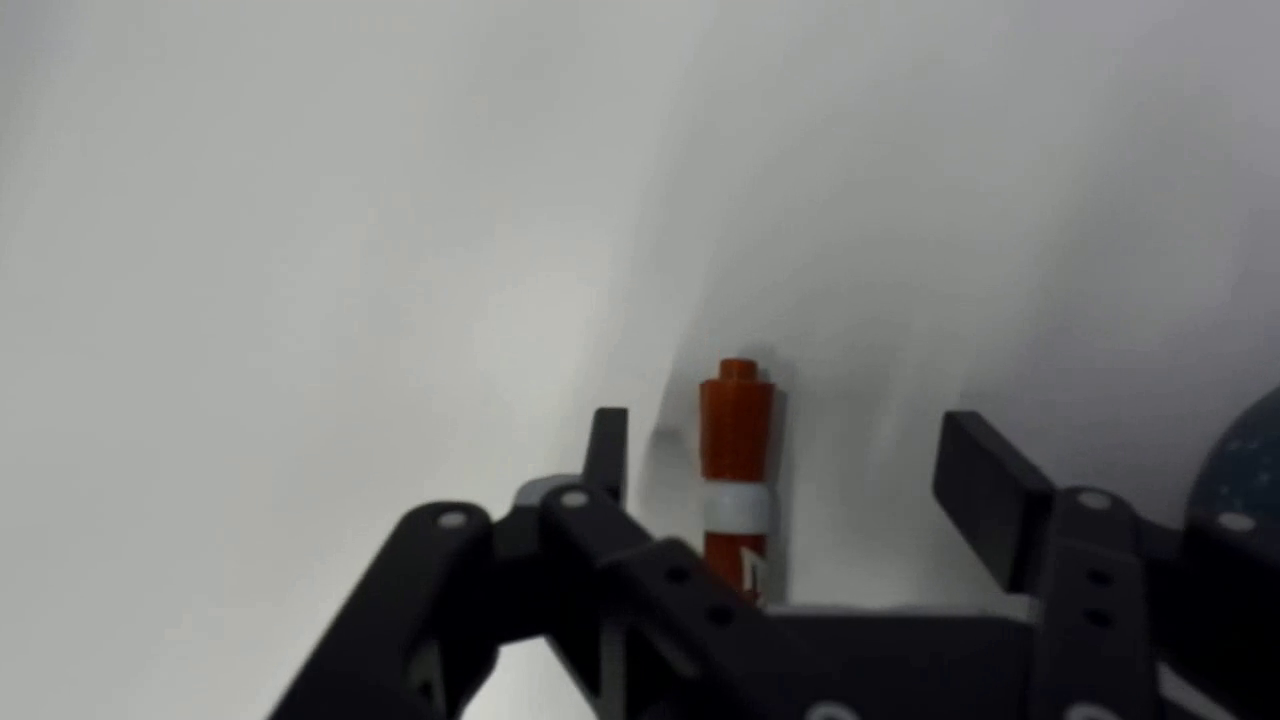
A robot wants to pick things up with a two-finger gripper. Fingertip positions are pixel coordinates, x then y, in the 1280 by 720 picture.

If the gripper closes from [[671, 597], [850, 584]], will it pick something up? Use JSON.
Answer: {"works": false, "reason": "slips"}

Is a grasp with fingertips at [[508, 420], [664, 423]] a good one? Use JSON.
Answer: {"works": false, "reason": "misses"}

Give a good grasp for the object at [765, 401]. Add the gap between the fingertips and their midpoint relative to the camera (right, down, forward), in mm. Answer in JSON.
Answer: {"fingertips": [[696, 648], [759, 289]], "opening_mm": 89, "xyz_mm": [21, 25, 180]}

